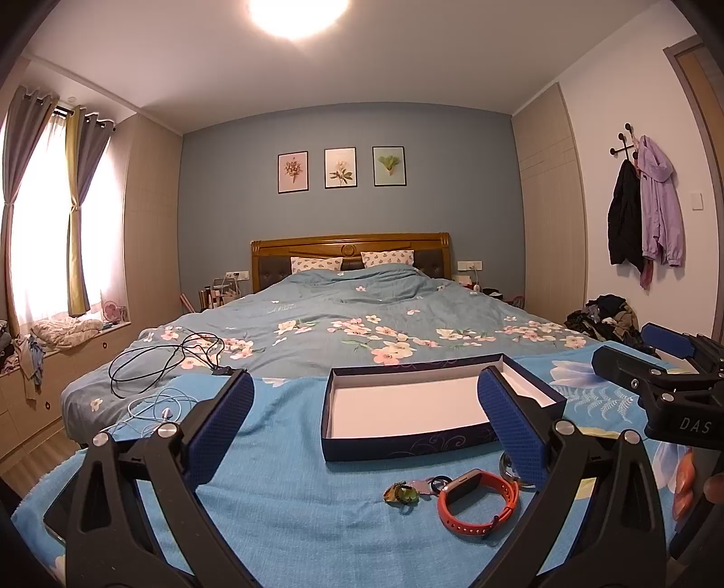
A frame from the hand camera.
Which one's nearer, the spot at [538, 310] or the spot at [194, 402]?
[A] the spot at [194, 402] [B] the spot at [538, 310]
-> [A] the spot at [194, 402]
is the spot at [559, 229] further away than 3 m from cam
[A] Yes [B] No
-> [B] No
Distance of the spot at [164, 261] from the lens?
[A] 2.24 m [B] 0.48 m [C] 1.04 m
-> [A] 2.24 m
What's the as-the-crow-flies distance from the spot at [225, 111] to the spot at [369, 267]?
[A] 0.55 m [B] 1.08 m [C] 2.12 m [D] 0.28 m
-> [C] 2.12 m
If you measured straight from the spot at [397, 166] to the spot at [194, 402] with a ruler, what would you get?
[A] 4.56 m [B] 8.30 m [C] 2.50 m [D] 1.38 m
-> [C] 2.50 m
